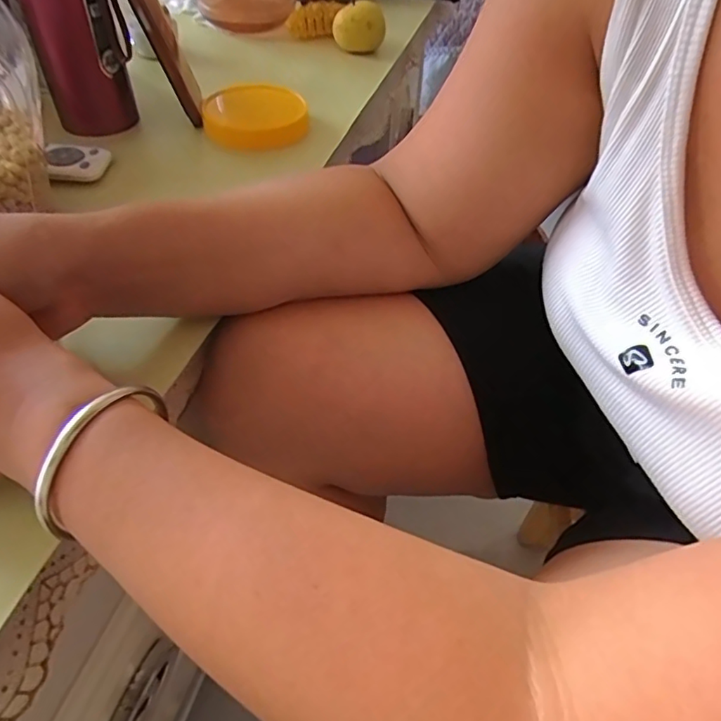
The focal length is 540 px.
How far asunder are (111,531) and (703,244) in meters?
0.276

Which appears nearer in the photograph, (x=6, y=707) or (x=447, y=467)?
(x=6, y=707)

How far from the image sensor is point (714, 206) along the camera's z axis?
0.237m

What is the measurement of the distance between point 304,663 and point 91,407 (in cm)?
11.7

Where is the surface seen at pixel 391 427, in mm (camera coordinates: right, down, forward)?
(19, 43, 345)

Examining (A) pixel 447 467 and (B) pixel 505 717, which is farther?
(A) pixel 447 467

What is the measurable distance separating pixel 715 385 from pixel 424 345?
16.3 cm

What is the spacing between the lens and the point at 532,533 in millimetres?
749

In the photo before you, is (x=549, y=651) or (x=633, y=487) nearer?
(x=549, y=651)

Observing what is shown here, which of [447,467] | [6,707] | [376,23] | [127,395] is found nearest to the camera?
[127,395]

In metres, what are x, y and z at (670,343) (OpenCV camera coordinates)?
(0.145, -0.008, 0.254)

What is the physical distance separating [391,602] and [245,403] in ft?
0.633

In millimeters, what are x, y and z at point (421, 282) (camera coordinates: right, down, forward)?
(40, -52, 361)

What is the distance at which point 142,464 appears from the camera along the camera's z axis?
19.0cm

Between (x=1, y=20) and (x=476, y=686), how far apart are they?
486 millimetres

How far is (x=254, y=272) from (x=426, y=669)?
0.739 ft

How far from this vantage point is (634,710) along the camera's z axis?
0.136m

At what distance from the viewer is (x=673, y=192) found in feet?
0.784

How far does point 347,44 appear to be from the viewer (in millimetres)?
633

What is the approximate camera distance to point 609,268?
0.277m

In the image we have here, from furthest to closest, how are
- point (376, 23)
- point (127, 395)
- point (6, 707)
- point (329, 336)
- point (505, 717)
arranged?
point (376, 23), point (329, 336), point (6, 707), point (127, 395), point (505, 717)

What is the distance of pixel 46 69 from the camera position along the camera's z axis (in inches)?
18.51

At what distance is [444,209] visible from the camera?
1.074 feet
